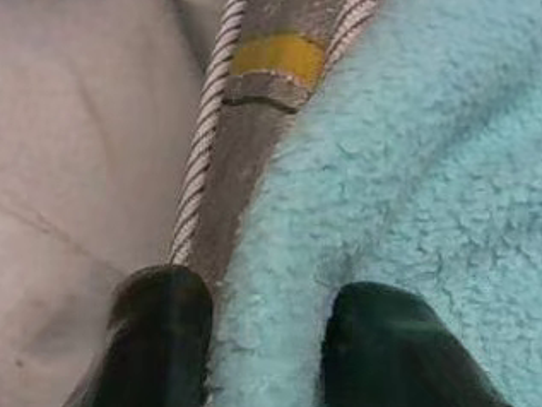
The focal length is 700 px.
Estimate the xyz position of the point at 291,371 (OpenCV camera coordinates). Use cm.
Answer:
(0.2, 1.9, 7.5)

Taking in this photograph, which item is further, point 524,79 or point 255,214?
point 524,79

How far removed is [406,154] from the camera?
3.62 inches

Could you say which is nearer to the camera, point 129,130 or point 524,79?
point 524,79

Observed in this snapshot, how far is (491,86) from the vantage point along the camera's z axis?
0.333 ft

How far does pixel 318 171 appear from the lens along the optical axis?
85mm

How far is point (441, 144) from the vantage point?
0.320 ft

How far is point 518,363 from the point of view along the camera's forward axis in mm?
96

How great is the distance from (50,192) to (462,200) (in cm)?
55.1

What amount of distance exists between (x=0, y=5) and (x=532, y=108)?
2.290ft

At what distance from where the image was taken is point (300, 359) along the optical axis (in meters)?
0.077

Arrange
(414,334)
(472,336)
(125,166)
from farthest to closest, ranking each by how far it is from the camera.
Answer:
(125,166), (472,336), (414,334)

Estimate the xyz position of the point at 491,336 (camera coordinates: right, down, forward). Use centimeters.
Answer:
(3.0, 1.8, 9.6)

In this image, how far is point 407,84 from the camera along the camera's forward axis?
9.4 cm

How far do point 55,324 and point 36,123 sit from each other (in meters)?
0.200

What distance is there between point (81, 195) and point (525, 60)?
540mm

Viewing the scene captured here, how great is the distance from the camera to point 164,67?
694 mm

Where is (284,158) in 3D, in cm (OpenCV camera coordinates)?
(0.2, -0.5, 8.6)

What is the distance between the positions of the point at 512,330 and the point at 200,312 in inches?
1.85

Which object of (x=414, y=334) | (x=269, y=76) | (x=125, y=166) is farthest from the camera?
(x=125, y=166)

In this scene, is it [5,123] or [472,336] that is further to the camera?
[5,123]

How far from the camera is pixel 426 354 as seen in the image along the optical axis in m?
0.072

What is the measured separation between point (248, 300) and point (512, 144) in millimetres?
50
